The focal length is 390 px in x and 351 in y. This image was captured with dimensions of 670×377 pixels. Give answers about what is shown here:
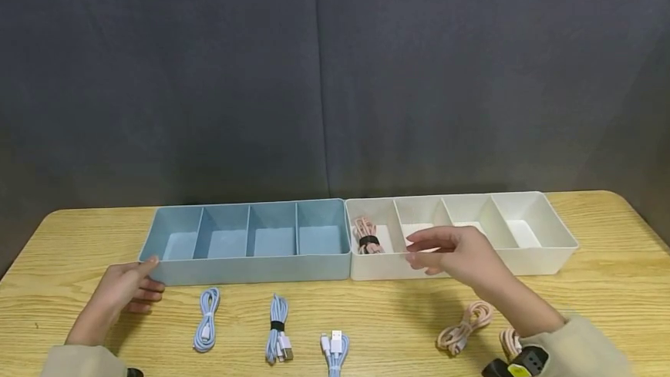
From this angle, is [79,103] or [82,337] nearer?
[82,337]

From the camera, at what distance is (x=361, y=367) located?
452mm

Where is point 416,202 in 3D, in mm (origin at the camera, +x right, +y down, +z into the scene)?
(124, 24, 612)

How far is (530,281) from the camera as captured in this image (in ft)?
1.828

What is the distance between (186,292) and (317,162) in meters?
0.294

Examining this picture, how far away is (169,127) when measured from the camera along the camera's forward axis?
555 millimetres

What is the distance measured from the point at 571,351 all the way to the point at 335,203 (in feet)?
1.177

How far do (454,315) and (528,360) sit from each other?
0.509 ft

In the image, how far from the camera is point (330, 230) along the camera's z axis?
61.6cm

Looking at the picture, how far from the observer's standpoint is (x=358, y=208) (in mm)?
611

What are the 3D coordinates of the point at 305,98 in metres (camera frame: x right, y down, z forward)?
(-0.042, -0.137, 0.540)

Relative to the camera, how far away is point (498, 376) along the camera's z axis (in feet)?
1.251

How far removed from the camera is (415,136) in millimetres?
596

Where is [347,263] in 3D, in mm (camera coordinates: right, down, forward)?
(17, 114, 535)

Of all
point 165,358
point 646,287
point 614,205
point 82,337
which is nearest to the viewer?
point 82,337

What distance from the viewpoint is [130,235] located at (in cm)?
60.5

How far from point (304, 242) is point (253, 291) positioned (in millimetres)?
115

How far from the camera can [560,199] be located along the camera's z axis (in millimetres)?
677

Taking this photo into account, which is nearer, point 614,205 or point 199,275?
point 199,275

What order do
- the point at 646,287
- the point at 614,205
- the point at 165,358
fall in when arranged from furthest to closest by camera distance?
the point at 614,205
the point at 646,287
the point at 165,358

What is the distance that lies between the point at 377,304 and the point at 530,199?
29.0 centimetres

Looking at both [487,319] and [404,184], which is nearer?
[487,319]

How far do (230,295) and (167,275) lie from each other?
0.311 ft
